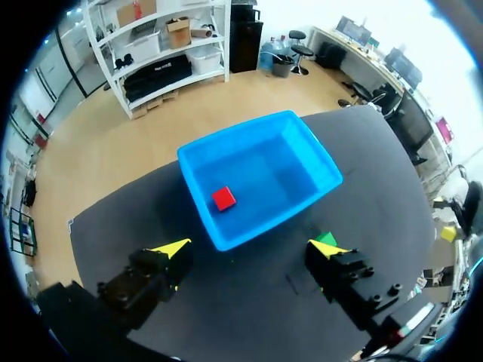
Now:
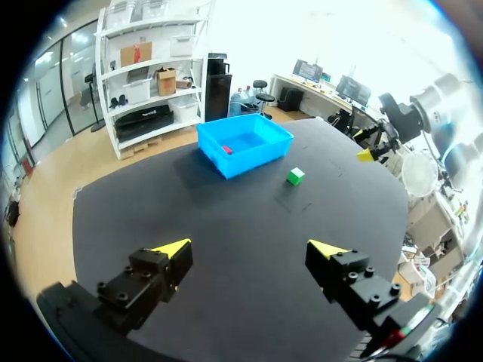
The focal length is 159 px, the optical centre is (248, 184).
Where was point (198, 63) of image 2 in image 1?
[220, 10]
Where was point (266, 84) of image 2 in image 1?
[304, 36]
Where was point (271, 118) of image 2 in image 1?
[307, 73]
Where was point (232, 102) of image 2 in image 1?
[263, 52]
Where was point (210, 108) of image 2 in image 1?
[236, 59]
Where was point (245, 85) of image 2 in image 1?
[279, 35]
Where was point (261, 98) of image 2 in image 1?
[297, 50]
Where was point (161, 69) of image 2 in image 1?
[171, 20]
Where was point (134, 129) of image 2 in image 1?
[144, 87]
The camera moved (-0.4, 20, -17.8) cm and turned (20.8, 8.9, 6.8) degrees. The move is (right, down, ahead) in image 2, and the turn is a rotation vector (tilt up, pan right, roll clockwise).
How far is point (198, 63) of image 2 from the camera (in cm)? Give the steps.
Match in image 1: (220, 10)
Lens distortion: too large to triangulate
Estimated depth ≈ 149.9 cm
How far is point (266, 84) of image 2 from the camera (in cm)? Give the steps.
Match in image 1: (304, 36)
Lens distortion: too large to triangulate
Estimated depth ≈ 213.8 cm
